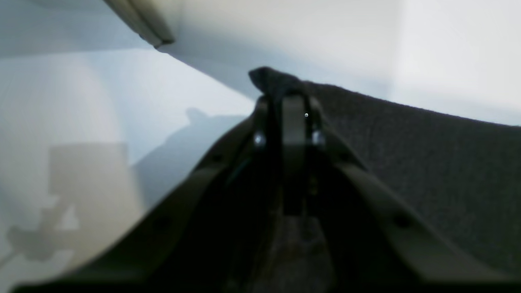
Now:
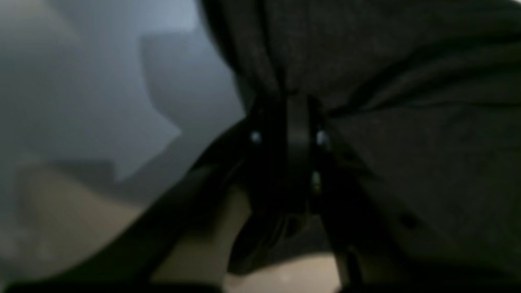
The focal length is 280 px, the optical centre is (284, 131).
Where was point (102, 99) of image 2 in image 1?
out of view
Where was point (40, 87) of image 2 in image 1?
out of view
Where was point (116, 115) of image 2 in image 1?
out of view
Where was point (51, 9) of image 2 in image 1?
out of view
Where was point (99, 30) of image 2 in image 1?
out of view
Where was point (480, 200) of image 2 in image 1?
out of view
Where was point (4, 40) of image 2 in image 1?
out of view
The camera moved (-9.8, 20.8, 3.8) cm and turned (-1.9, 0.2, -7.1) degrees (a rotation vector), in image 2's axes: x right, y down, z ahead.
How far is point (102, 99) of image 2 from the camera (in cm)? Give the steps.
Same point in image 1: out of view, so can't triangulate
Depth ~ 15.9 cm
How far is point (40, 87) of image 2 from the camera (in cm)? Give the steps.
Same point in image 1: out of view, so can't triangulate
Depth ~ 15.5 cm
